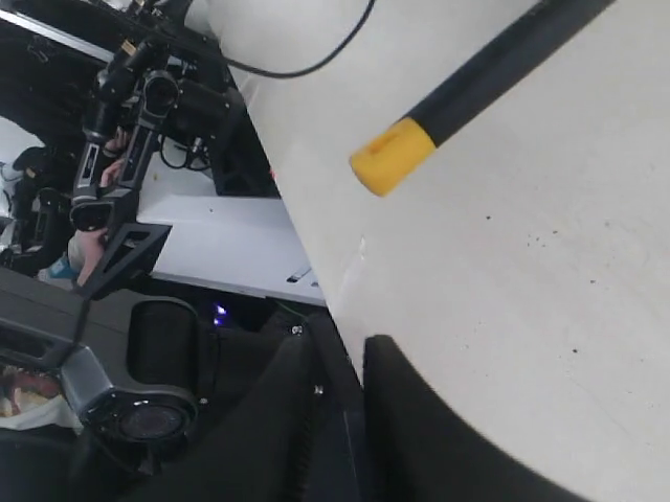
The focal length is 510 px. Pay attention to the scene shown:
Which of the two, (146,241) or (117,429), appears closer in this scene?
(117,429)

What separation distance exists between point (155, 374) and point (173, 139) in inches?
32.00

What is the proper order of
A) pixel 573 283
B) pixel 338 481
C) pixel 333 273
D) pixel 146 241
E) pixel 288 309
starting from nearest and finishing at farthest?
1. pixel 573 283
2. pixel 338 481
3. pixel 333 273
4. pixel 146 241
5. pixel 288 309

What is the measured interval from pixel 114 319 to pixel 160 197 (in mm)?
905

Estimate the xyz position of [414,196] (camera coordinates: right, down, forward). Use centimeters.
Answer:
(6.7, -3.0, 43.4)

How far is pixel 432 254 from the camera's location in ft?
1.28

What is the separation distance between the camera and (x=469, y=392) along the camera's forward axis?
1.059ft

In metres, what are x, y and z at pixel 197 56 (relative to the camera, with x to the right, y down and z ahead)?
(-0.379, -0.485, 1.440)

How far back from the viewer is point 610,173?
28.6cm

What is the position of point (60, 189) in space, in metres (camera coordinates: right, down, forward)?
(-0.852, -0.131, 1.619)

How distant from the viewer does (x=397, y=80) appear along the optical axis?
1.689 feet

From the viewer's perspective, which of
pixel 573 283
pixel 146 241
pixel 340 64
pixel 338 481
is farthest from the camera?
pixel 146 241

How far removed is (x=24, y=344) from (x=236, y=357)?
0.14 meters

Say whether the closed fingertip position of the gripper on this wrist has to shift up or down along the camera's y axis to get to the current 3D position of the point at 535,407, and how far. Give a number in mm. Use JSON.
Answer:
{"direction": "down", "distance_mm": 62}

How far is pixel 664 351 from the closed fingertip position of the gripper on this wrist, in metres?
0.19

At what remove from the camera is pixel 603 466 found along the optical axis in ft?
0.80

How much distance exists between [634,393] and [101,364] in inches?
12.30

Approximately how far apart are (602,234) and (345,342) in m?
0.24

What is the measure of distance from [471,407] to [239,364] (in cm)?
17.6

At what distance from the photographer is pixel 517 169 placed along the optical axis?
345 millimetres

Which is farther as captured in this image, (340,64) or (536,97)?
(340,64)

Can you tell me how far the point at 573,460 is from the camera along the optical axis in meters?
0.26

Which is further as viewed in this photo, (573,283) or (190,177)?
(190,177)

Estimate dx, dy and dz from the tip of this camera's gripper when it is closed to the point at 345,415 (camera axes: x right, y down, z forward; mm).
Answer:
(7, 102, 262)

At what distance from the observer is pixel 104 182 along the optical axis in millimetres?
995

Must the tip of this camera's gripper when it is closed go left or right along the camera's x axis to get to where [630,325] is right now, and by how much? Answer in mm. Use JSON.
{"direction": "right", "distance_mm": 141}

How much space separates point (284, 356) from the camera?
0.10 meters
